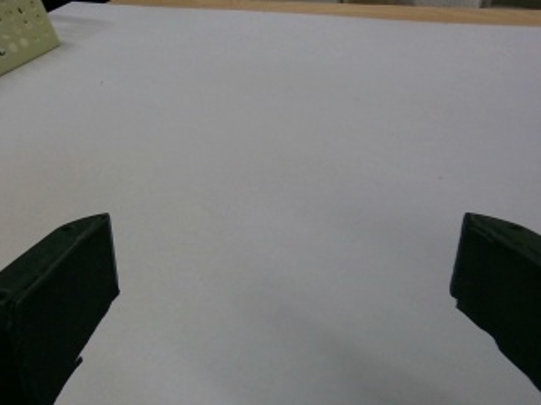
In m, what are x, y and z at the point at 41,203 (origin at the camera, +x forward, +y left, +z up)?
(0.237, 0.153, -0.001)

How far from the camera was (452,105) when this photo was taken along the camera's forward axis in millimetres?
249

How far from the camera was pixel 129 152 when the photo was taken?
0.265m

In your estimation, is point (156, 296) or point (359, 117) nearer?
point (156, 296)

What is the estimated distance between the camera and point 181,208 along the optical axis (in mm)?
215

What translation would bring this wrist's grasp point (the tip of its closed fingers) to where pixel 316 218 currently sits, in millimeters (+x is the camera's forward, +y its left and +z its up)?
(83, -21, -2)

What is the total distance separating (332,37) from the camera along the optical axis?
0.355 meters

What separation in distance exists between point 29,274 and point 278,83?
0.893ft

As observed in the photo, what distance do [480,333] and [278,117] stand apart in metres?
0.184

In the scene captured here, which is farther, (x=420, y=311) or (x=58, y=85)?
(x=58, y=85)

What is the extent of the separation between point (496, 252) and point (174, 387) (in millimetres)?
124

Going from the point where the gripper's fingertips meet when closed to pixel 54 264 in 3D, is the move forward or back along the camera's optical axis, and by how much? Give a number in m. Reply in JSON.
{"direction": "back", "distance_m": 0.046}

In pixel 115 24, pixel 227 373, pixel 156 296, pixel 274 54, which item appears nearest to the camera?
pixel 227 373

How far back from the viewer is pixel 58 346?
0.066 meters

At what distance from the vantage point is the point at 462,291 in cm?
9.1

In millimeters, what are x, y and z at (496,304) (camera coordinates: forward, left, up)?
(82, -49, -22)

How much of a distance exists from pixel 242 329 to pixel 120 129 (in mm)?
206

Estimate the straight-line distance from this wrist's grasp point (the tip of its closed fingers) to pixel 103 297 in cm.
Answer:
5.3

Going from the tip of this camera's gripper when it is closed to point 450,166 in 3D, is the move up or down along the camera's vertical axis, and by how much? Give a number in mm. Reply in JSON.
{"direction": "up", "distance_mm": 27}

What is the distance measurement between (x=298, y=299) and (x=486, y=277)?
0.300 feet

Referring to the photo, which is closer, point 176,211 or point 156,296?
point 156,296

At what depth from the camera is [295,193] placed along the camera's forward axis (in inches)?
8.32

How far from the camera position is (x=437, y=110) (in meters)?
0.248

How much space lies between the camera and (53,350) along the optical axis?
0.213 feet

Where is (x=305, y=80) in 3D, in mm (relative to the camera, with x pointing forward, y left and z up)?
(304, -28, 101)

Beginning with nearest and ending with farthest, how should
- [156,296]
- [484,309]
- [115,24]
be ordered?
[484,309]
[156,296]
[115,24]

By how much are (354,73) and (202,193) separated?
166 mm
